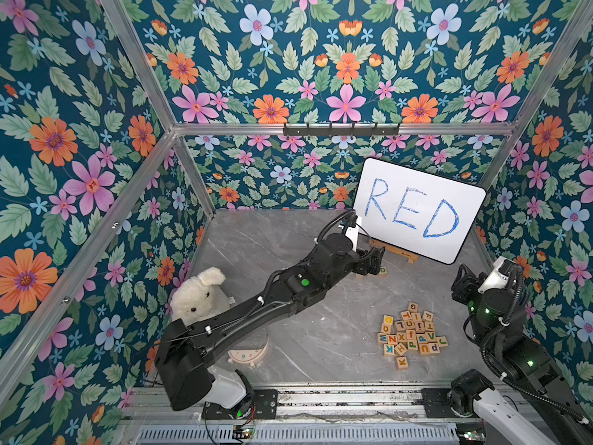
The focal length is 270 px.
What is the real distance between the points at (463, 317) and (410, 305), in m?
0.18
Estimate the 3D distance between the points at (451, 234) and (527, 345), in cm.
49.4
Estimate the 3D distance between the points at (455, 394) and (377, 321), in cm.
30.1
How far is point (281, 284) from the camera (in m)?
0.53
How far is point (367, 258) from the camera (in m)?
0.62
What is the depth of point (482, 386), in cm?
64.8
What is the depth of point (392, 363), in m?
0.82
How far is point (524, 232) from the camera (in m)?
0.94
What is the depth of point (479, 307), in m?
0.52
